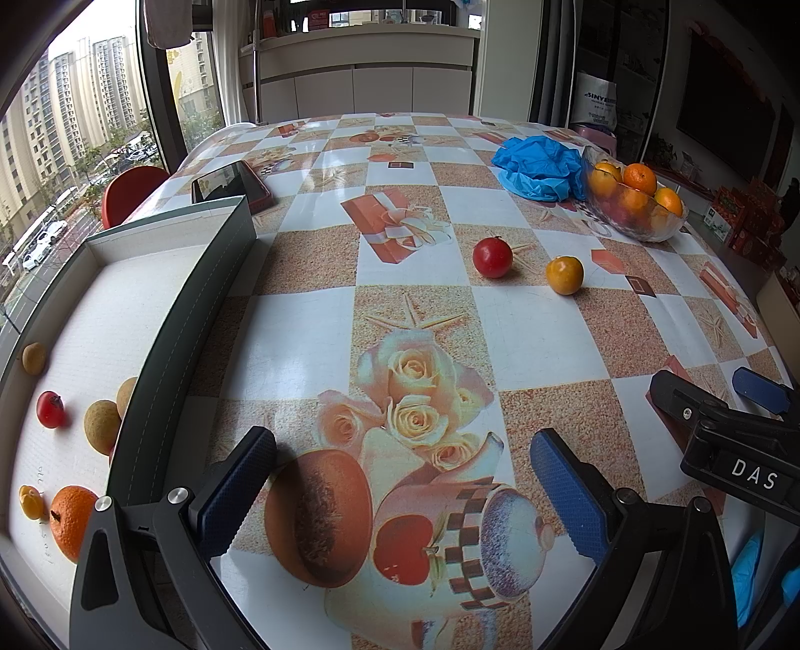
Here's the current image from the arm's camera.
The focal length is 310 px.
### Suppose the picture is rotated 270 degrees clockwise. Is the orange at x=565, y=271 then in the bottom or top half?
top

### Compared with panning right, does panning the camera left carry more or less chance of the orange at x=565, y=271 blocking the middle of the view?
less

